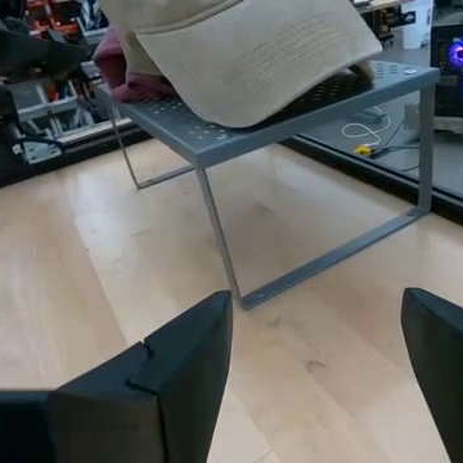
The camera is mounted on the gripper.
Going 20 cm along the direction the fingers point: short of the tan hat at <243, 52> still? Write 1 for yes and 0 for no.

1

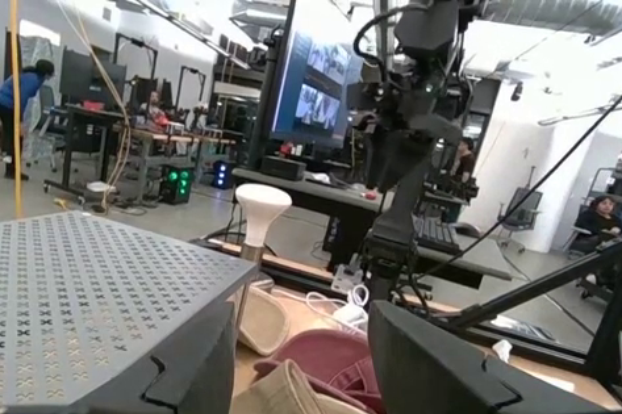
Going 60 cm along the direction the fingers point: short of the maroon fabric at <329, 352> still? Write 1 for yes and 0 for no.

0

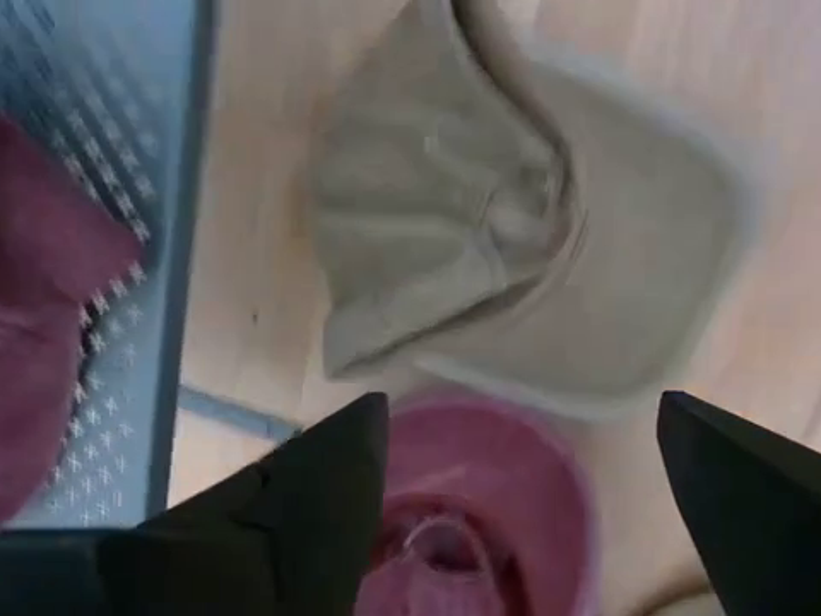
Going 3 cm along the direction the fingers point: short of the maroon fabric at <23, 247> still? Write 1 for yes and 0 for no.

1

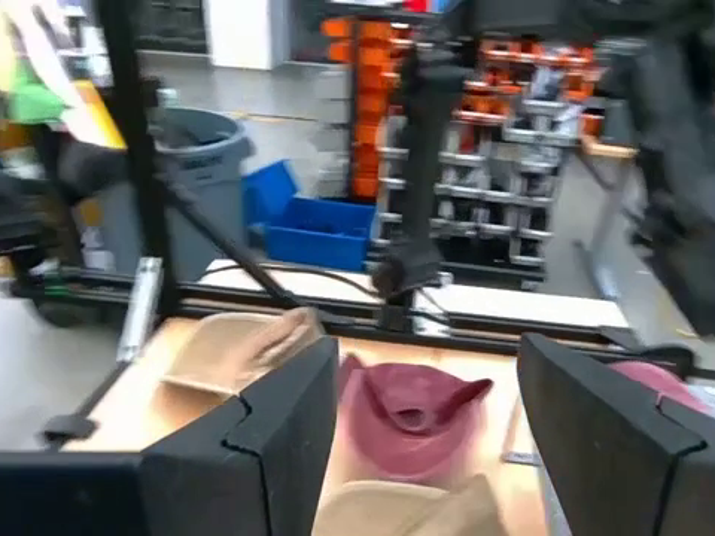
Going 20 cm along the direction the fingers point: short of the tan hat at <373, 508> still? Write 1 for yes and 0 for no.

1

